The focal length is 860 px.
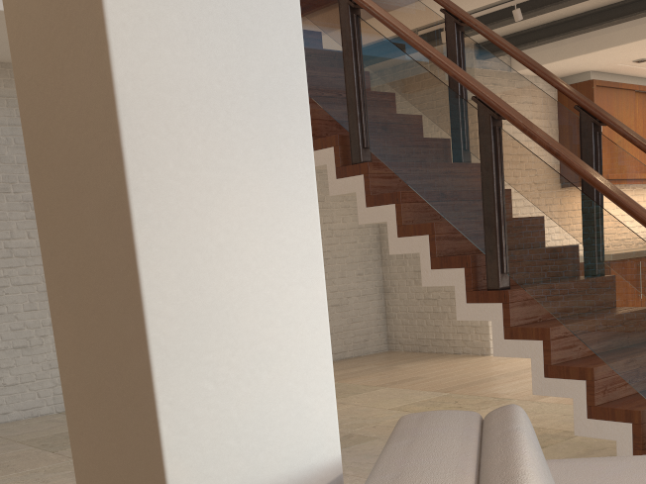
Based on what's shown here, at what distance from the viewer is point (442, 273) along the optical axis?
4796 millimetres

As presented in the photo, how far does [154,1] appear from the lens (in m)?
1.74

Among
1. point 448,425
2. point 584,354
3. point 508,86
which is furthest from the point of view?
point 508,86

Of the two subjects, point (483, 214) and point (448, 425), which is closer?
point (448, 425)

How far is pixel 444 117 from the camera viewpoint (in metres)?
4.80

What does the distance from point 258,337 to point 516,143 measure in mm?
2903

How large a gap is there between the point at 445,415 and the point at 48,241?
104 cm

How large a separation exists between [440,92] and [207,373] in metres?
3.36

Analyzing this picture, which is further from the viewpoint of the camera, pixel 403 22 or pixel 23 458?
pixel 403 22

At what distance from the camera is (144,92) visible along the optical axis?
5.62ft

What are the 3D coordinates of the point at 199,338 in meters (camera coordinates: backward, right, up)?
(-1.74, -0.25, -0.19)

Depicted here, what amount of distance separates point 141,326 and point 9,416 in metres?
6.15

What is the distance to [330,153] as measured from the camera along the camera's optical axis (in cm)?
548

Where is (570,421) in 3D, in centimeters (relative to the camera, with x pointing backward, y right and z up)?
(-533, 158, -112)

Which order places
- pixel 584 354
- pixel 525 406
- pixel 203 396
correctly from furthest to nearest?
pixel 525 406 → pixel 584 354 → pixel 203 396

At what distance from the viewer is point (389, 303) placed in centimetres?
991

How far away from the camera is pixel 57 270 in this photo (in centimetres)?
196

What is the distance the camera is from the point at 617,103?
9602 millimetres

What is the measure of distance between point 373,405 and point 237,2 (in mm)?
5001

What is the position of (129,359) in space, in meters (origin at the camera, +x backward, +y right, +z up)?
(-1.73, -0.38, -0.23)

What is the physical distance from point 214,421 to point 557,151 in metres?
2.89

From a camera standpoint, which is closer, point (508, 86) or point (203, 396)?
point (203, 396)

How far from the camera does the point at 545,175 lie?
4.29 meters
